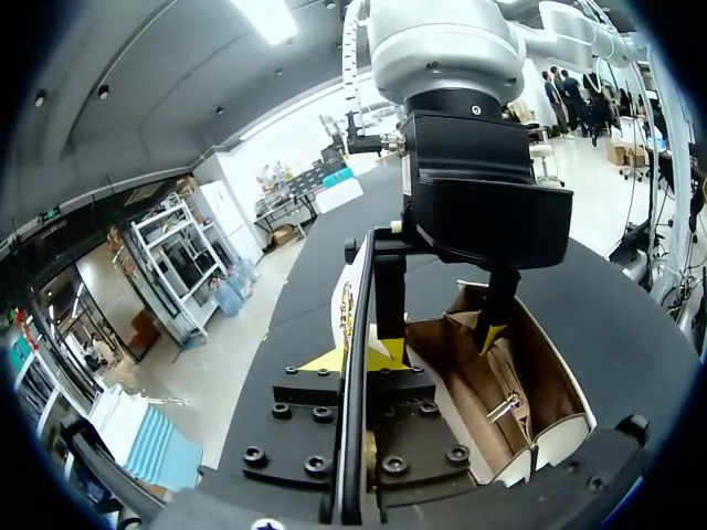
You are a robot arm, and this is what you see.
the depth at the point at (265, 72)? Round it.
354 cm
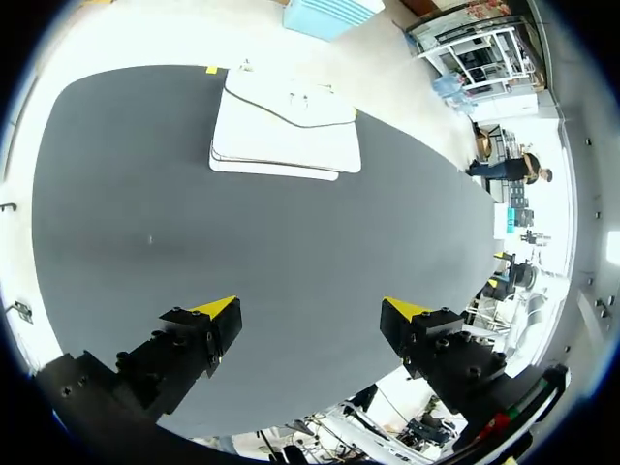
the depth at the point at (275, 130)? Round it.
21 cm
